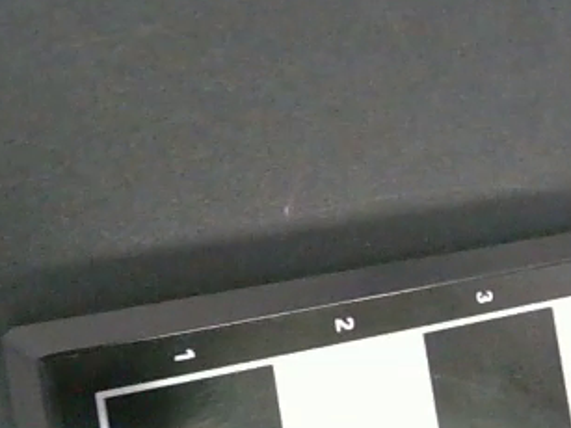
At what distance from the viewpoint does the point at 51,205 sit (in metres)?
0.138

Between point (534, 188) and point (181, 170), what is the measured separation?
0.279ft

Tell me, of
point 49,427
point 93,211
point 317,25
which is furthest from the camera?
point 317,25

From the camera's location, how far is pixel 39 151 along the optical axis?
13.8cm

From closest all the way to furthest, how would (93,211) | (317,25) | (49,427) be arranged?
1. (49,427)
2. (93,211)
3. (317,25)

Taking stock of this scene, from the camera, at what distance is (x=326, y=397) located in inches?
5.40

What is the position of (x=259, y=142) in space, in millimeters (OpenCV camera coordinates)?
(-6, -15, 154)

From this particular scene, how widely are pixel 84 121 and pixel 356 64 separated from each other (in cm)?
6.1

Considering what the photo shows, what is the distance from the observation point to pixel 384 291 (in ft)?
0.471

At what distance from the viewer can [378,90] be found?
0.542 ft

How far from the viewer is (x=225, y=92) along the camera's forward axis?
0.153 meters

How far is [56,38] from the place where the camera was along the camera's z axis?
0.141 metres

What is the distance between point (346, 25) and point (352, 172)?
0.033 meters

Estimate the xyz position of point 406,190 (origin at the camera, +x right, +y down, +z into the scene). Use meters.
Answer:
(0.026, -0.005, 0.165)

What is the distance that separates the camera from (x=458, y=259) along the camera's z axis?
152mm

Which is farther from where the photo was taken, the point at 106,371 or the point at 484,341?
the point at 484,341

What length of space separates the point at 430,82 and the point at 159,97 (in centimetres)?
6.3

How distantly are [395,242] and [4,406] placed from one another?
0.088 m

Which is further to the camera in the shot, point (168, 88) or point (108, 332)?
point (168, 88)

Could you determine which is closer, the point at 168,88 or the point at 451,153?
the point at 168,88

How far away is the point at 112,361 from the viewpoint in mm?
124

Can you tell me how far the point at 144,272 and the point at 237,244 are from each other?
2.0 centimetres

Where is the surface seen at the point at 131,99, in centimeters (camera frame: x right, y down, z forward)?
(-3.1, -2.3, 14.5)
